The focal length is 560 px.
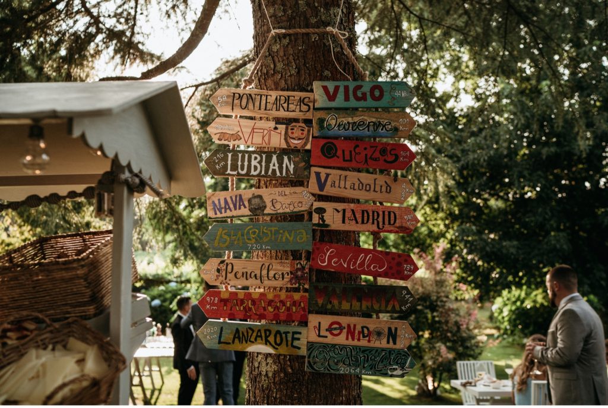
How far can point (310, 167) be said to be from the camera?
2.76 meters

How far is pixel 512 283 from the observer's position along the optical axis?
1047cm

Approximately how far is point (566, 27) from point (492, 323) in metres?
10.5

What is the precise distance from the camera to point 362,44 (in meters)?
5.12

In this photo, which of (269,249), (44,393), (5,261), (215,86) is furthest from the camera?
(215,86)

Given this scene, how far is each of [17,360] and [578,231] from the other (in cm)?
1043

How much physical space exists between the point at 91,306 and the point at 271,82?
61.1 inches

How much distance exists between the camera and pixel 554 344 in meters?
3.76

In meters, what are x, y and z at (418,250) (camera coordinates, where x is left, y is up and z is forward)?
(-2.14, -0.87, 10.46)

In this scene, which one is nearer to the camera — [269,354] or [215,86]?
[269,354]

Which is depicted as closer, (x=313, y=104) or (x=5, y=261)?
(x=5, y=261)

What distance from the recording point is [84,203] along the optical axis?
528cm

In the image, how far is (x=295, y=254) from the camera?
9.25ft

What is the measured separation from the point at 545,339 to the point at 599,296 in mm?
6042

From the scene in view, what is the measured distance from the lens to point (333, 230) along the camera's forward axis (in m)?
2.85

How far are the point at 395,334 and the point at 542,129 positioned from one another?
860 centimetres

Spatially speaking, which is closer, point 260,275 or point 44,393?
point 44,393

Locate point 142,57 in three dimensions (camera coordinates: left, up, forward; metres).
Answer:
(1.34, 1.21, 4.68)

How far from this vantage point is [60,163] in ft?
7.68

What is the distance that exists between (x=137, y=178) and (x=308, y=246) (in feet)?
3.23

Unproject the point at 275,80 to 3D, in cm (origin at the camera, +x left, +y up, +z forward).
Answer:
(15, 64, 293)

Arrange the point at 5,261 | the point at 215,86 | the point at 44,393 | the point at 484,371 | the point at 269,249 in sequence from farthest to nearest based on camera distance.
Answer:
1. the point at 484,371
2. the point at 215,86
3. the point at 269,249
4. the point at 5,261
5. the point at 44,393

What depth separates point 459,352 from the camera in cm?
816
